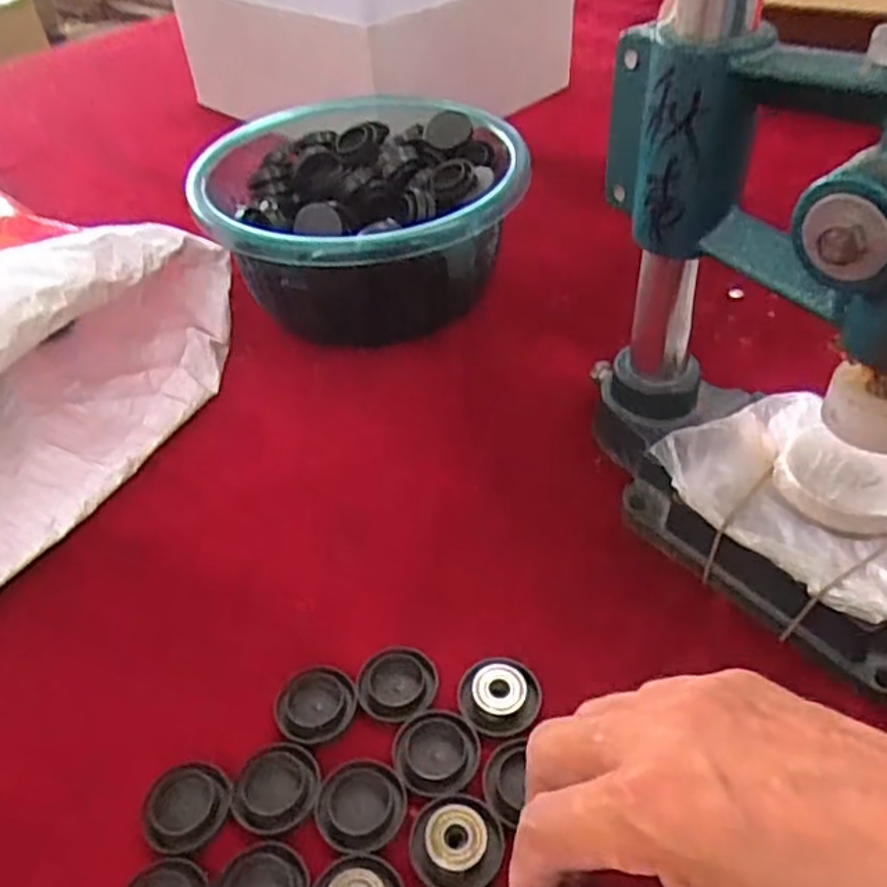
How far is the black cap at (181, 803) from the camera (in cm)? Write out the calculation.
Edge pixels: (187, 763), (187, 857)
Real size ~ 3.5 cm
Size in pixels = 857 - 763 = 94 px
Focal length ~ 770 px
Distance = focal length * real size / size in pixels = 770 * 3.5 / 94 = 28.7 cm
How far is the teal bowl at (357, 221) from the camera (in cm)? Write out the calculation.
Edge pixels: (184, 189), (528, 189)
Real size ~ 23.2 cm
Size in pixels = 528 - 184 = 344 px
Distance = focal length * real size / size in pixels = 770 * 23.2 / 344 = 51.9 cm
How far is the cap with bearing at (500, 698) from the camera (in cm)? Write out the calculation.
Edge pixels: (457, 698), (542, 698)
Real size ~ 3.4 cm
Size in pixels = 542 - 457 = 85 px
Distance = focal length * real size / size in pixels = 770 * 3.4 / 85 = 30.8 cm
